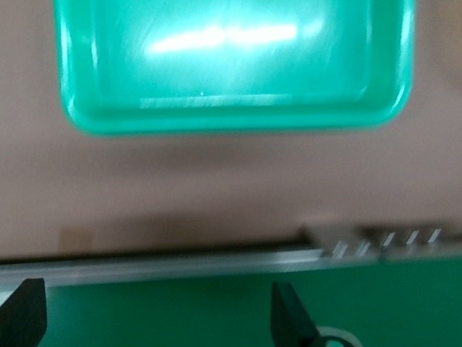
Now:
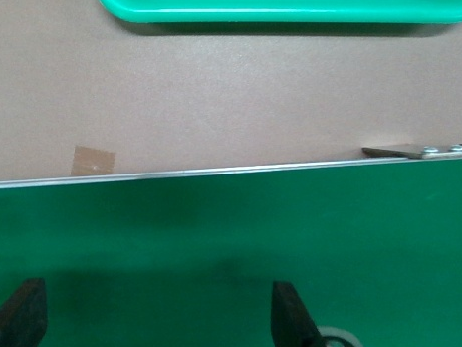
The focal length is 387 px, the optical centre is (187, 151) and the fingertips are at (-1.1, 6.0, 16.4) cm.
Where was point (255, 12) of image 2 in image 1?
[200, 124]
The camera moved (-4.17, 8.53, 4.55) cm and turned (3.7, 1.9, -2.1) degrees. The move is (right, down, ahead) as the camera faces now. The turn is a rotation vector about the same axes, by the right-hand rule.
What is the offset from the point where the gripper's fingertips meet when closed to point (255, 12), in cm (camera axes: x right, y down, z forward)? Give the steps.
Match in image 1: (200, 124)
Lens distortion: small
With the camera's turn undone = (200, 124) rotated by (-3.7, -1.9, 2.1) degrees = (188, 149)
Shift in y = 149 - 12 = 137 px
Pixels from centre = 149 - 151 = -2 px
Depth = (focal length · move down - pixels from centre · move ahead) / shift = (387 · 8.53 - (-2) · 4.55) / 137 = (3301.11 - (-9.1)) / 137 = 3310.21 / 137 = 24.2 cm
Right of the camera = (x - centre x) · depth / focal length = (255 - 187) · 24.2 / 387 = 4.3 cm
Down from the camera = (y - centre y) · depth / focal length = (12 - 151) · 24.2 / 387 = -8.7 cm
From the fingertips = (right, down, depth) - fingertips = (4.3, -8.7, 24.2) - (-1.1, 6.0, 16.4) = (5.4, -14.7, 7.8) cm
Between the fingers? no
